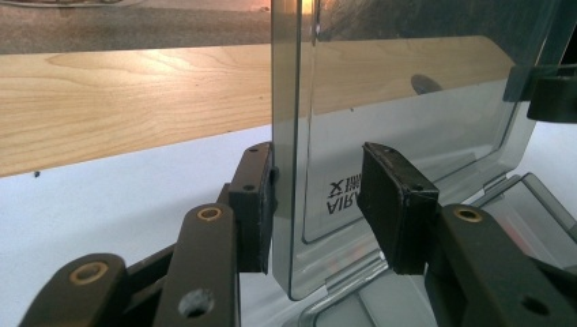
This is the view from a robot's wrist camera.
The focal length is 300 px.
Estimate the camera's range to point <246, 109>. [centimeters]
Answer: Estimated at 22.9 cm.
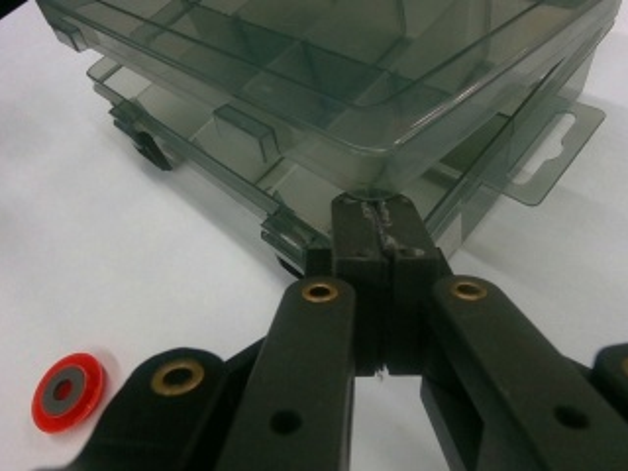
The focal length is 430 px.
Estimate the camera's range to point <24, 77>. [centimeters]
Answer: Estimated at 33.0 cm.
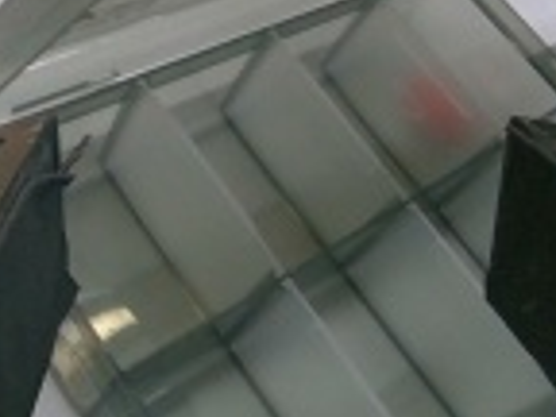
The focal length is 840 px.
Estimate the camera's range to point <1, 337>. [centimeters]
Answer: Estimated at 7.8 cm.
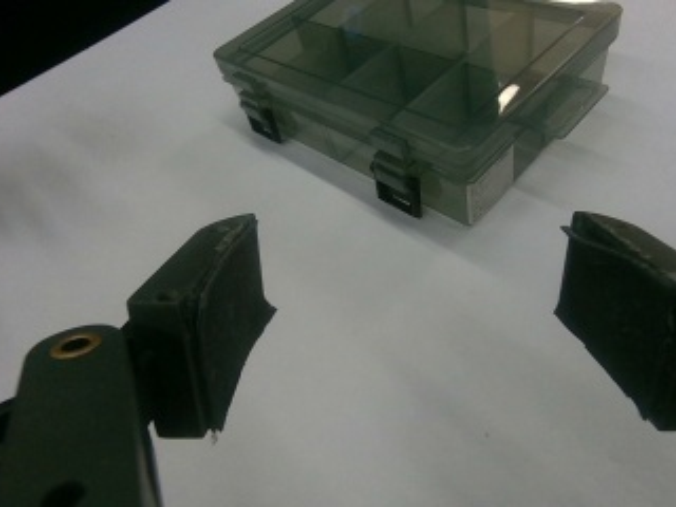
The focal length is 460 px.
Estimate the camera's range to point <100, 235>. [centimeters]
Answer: Estimated at 29.5 cm.
